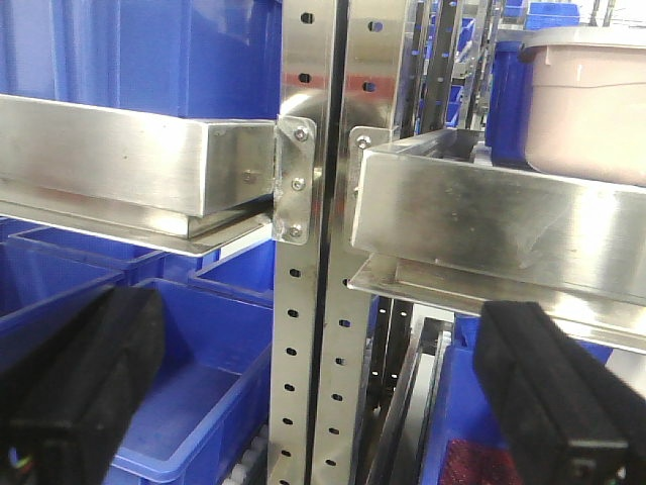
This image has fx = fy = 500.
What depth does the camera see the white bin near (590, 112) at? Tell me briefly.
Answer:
The camera is separated from the white bin near (590, 112) by 49.0 centimeters.
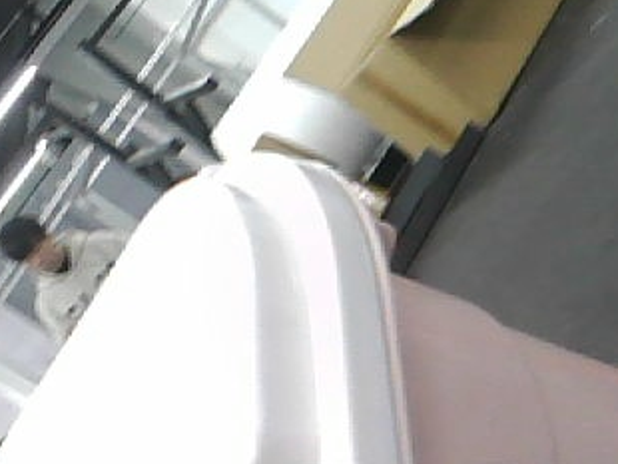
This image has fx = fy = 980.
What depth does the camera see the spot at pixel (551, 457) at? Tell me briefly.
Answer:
The camera is separated from the spot at pixel (551, 457) by 16.6 centimeters.
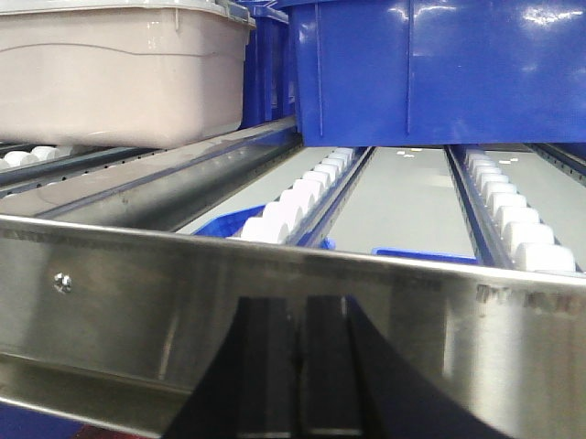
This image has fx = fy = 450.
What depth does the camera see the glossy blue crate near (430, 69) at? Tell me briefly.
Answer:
The camera is separated from the glossy blue crate near (430, 69) by 49.0 centimeters.
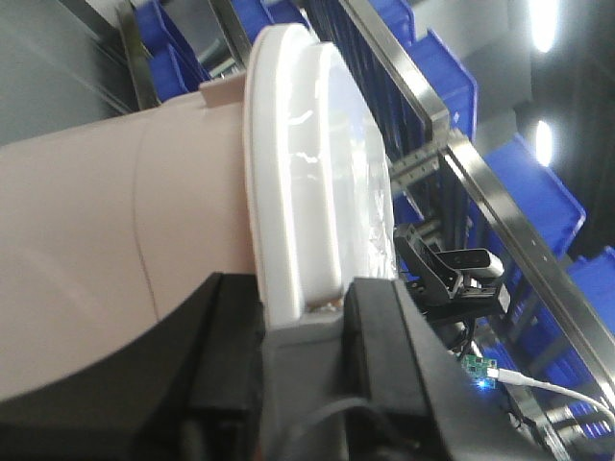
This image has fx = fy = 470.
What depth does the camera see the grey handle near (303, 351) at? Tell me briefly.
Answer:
The camera is separated from the grey handle near (303, 351) by 9.5 centimeters.
